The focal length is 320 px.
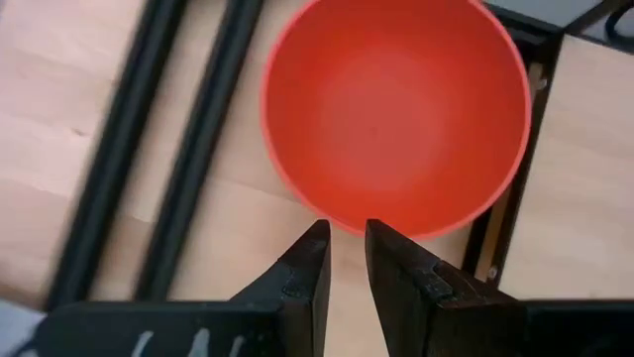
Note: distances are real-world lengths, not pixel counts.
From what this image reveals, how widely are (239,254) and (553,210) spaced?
21.0cm

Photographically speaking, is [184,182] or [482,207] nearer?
[482,207]

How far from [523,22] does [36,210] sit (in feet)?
1.17

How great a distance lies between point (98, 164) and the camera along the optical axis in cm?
20.6

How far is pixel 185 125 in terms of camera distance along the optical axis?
8.45 inches

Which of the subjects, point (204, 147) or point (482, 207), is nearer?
point (482, 207)

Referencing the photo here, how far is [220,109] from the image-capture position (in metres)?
0.22

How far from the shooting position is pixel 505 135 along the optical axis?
18.0 cm

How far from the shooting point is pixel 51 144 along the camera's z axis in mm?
213

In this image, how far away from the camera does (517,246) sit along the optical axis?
198 millimetres

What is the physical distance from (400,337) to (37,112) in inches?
10.56

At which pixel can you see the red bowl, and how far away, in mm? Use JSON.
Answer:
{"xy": [397, 113], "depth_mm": 213}

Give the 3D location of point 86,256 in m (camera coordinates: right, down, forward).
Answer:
(-0.151, 0.048, 0.206)

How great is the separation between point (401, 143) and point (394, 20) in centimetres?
7.5

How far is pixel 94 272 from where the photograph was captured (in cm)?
21.0

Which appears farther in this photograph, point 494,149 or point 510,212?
point 510,212

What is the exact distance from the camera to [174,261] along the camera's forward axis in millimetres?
215

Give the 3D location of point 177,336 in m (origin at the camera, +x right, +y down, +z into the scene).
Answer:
(-0.016, 0.017, 0.035)
